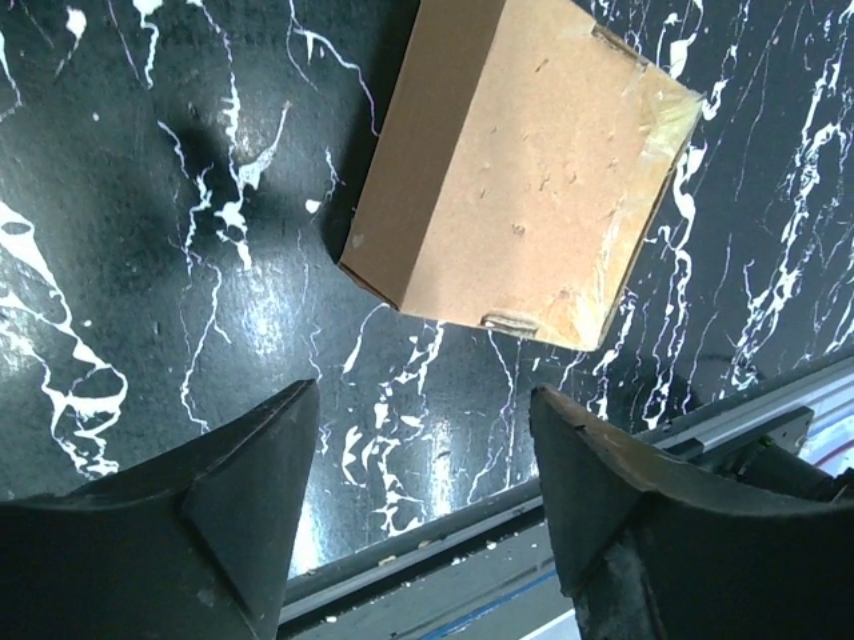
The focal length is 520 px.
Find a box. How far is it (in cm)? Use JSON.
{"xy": [531, 140], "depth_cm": 17.5}
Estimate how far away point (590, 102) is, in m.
0.180
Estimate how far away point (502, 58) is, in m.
0.158
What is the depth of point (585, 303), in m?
0.216
